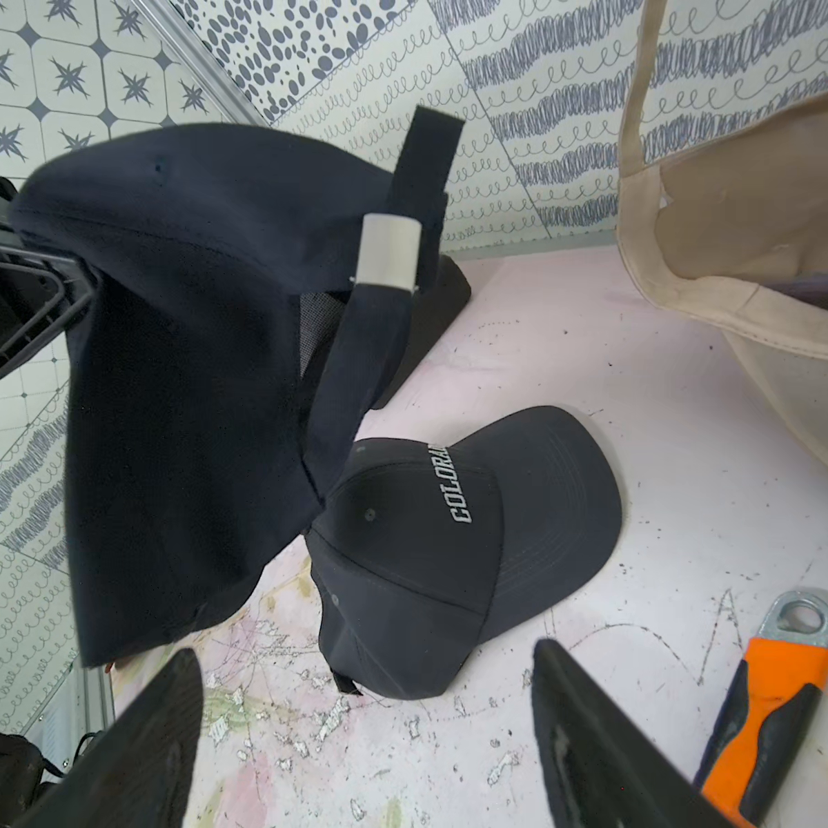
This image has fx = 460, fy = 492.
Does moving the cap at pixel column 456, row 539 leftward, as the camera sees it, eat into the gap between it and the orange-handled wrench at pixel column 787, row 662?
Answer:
no
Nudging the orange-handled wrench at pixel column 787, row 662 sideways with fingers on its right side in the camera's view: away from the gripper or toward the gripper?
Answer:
toward the gripper
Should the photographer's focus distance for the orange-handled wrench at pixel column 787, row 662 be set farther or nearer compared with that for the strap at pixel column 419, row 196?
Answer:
farther
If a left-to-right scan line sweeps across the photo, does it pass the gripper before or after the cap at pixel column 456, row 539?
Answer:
before
